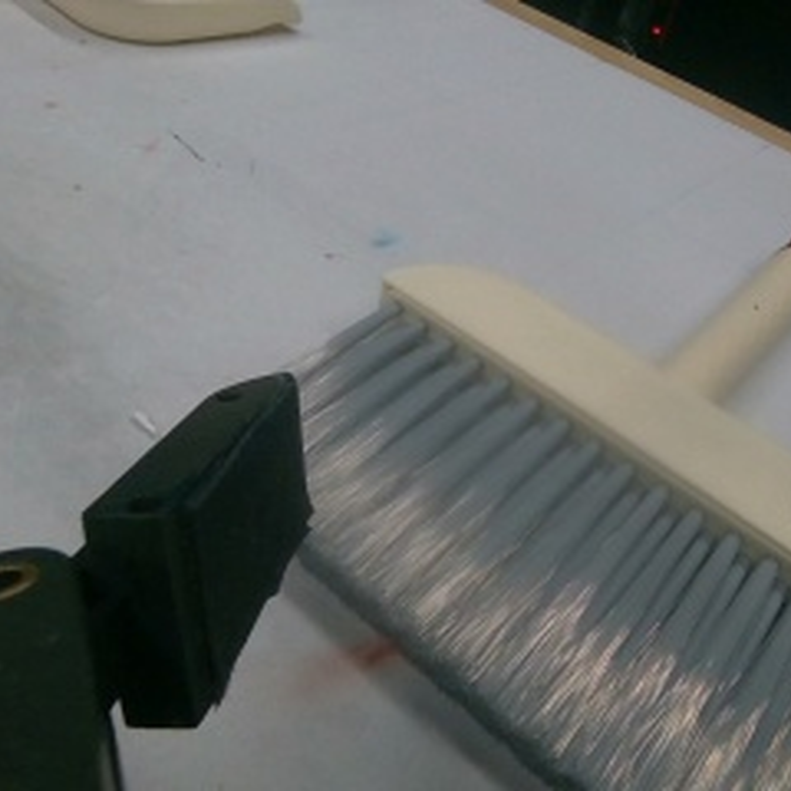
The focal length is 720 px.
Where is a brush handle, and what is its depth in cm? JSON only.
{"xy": [756, 318], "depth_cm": 24.2}
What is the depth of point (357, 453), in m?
0.165
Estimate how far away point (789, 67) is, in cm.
157.0
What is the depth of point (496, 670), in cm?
13.7
